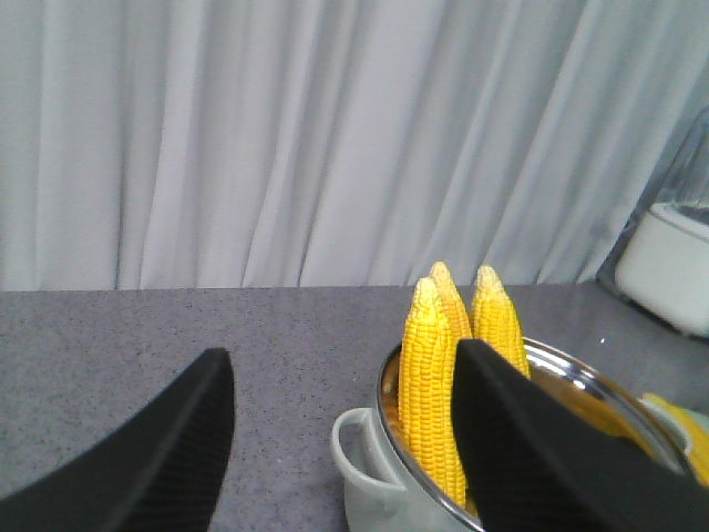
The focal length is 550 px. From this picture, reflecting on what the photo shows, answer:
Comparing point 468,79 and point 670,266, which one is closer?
point 468,79

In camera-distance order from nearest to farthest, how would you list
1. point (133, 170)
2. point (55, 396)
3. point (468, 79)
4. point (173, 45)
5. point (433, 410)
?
1. point (433, 410)
2. point (55, 396)
3. point (173, 45)
4. point (133, 170)
5. point (468, 79)

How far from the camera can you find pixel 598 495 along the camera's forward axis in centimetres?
6.4

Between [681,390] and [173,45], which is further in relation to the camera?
[681,390]

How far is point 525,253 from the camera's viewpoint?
941 millimetres

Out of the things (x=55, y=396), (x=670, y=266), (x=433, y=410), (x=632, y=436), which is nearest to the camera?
(x=433, y=410)

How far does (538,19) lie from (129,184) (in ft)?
1.85

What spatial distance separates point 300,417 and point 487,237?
0.46 m

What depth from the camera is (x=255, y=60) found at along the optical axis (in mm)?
639

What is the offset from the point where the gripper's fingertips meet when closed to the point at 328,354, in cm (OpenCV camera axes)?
(-1.5, 10.4, 54.3)

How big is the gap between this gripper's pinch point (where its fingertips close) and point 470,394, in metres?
0.03

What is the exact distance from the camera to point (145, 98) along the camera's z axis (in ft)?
2.02

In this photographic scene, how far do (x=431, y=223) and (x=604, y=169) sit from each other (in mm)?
302

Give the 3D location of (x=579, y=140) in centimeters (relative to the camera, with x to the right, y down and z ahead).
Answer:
(37.1, -16.1, 85.5)

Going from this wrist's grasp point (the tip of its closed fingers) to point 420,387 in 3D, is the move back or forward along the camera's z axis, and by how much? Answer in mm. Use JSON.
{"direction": "forward", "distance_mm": 286}

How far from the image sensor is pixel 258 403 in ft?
1.87

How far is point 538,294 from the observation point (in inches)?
36.73

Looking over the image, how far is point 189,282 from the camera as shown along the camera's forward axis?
0.73 m

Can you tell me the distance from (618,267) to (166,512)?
102.9cm

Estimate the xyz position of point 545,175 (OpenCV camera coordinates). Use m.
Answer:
(0.325, -0.108, 0.872)

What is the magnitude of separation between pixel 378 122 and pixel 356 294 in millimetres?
253

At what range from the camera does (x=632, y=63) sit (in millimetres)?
797

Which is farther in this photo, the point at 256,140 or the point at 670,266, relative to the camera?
the point at 670,266

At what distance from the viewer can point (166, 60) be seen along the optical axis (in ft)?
1.93

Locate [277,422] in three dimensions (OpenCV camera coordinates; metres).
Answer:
(-0.063, 0.179, 0.550)

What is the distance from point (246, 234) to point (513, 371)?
64.8 cm

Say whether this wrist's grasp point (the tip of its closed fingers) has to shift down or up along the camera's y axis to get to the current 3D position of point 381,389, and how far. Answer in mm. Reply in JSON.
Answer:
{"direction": "down", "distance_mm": 81}
